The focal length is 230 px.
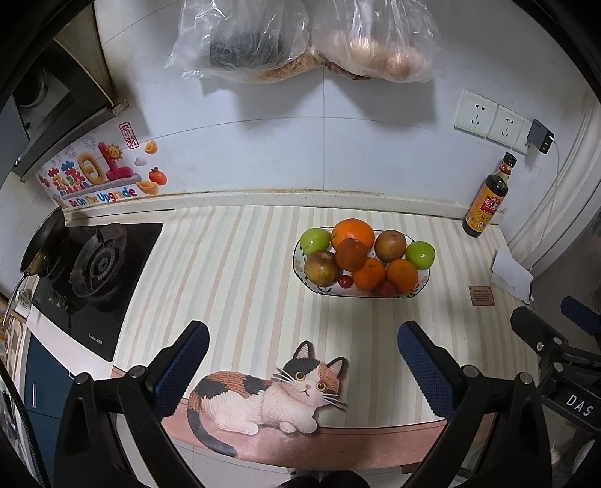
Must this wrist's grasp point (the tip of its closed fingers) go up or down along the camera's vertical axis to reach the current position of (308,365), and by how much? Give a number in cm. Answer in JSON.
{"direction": "down", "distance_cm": 14.8}

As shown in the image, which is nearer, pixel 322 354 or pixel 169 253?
pixel 322 354

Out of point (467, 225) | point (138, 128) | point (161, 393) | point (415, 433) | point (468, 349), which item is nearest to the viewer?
point (161, 393)

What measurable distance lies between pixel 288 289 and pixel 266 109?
0.345 m

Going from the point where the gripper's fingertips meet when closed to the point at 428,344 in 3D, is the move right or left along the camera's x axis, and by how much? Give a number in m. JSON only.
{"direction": "right", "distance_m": 0.054}

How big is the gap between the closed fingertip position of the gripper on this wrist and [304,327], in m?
0.274

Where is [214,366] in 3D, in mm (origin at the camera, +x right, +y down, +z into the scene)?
(-155, 196, 350)

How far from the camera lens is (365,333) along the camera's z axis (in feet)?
1.227

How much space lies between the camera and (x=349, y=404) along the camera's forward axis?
0.307 meters

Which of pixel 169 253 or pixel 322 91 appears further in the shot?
pixel 169 253

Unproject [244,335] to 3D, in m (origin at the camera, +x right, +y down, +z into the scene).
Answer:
(-0.102, 0.143, 0.384)

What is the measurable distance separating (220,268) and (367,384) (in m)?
0.365

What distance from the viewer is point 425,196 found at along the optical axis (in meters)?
0.493

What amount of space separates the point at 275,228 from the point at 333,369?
32.5 centimetres

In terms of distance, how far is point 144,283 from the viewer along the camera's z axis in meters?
0.447

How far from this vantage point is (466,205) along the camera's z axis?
19.03 inches

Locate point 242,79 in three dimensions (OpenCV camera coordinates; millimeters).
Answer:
(-93, -272, 269)

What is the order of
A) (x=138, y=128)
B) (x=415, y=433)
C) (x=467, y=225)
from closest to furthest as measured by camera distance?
(x=415, y=433)
(x=138, y=128)
(x=467, y=225)

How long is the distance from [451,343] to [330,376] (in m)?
0.238

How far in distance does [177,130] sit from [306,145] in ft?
0.934

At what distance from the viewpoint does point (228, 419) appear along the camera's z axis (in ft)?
0.963

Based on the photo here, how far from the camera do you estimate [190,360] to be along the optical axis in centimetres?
8.4

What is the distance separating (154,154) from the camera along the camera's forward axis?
441 millimetres

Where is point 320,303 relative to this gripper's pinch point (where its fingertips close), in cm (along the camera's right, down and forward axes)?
(3.3, 5.5, 28.1)

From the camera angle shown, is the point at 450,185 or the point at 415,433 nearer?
the point at 415,433

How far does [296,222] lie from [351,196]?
14.2cm

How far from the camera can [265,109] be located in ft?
1.178
